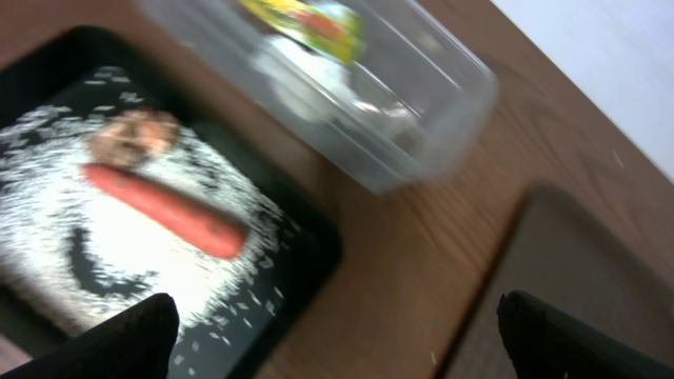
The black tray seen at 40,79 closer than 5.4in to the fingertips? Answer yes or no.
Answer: no
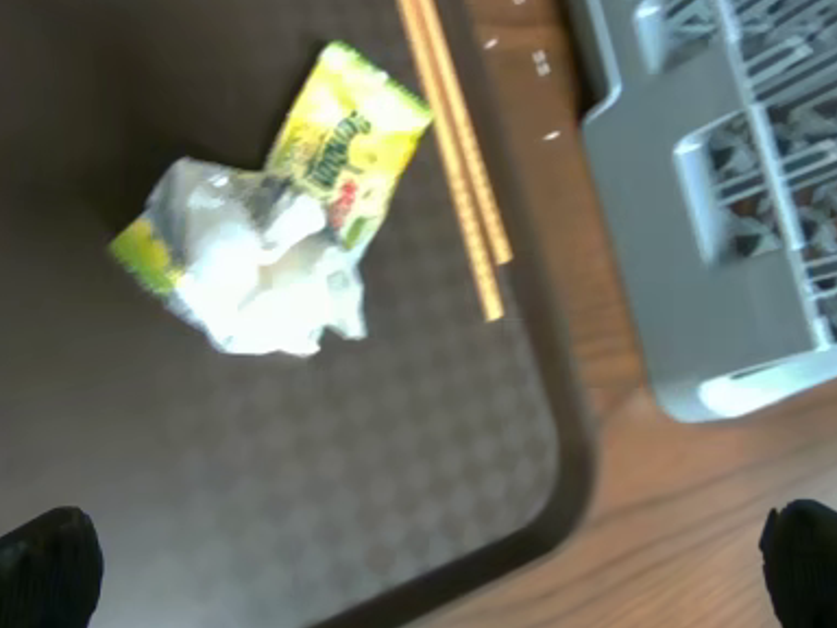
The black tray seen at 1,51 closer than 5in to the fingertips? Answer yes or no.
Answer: no
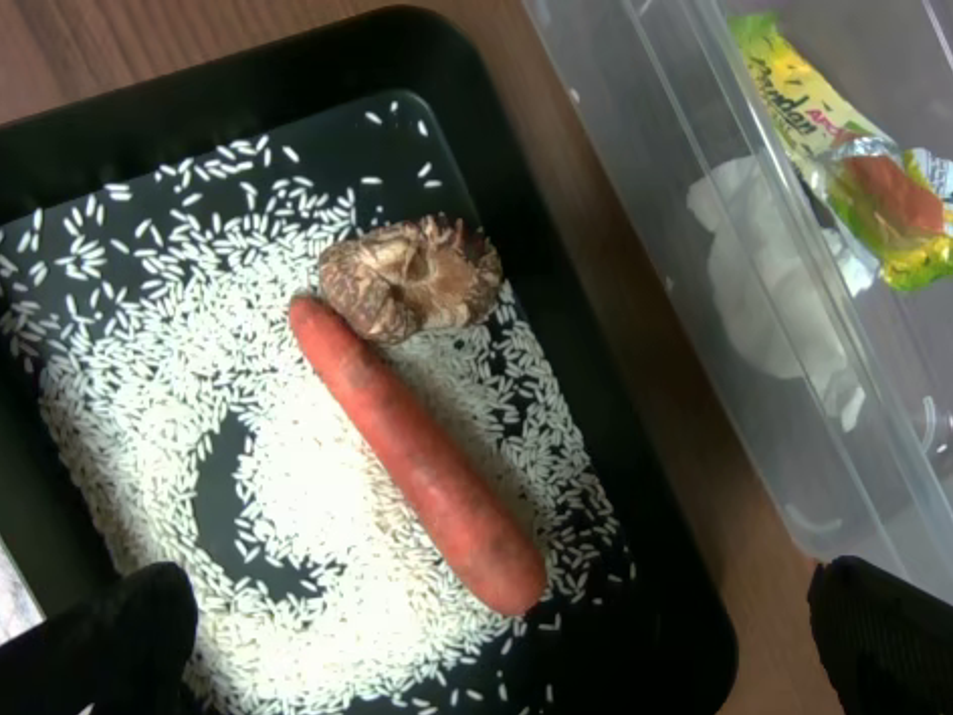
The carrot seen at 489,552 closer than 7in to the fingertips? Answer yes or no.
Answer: yes
